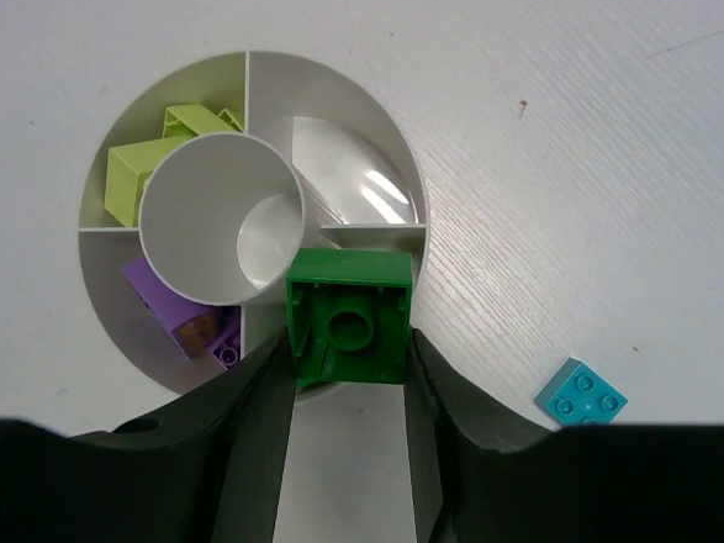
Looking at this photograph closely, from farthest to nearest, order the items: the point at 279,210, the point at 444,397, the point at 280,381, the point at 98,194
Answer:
1. the point at 279,210
2. the point at 98,194
3. the point at 280,381
4. the point at 444,397

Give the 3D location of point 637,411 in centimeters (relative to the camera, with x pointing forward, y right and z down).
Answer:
(26.3, 15.4, 7.8)

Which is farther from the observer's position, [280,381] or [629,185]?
[629,185]

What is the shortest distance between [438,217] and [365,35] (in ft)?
0.392

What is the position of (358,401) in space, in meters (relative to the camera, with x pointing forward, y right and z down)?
(0.281, -0.002, 0.076)

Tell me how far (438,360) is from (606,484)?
8.3cm

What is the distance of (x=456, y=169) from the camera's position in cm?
28.2

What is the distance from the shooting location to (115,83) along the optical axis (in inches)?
12.23

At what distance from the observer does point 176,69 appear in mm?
204

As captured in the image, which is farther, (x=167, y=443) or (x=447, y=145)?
(x=447, y=145)

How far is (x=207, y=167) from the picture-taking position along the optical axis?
187 mm

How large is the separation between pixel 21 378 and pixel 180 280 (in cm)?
20.8

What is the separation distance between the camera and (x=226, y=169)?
0.194 meters

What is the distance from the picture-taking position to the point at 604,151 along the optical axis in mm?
273

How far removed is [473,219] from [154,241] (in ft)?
0.570

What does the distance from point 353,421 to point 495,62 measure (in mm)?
226

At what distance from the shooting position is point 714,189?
0.265 meters

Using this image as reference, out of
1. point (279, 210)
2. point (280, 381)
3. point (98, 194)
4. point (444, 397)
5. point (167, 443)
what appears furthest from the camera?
point (279, 210)

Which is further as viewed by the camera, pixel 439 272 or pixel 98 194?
pixel 439 272

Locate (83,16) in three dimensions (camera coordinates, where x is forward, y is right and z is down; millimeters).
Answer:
(316, -179, -164)

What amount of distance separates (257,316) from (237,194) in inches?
2.48

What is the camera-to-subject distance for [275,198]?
0.865 ft

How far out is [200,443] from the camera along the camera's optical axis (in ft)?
0.213
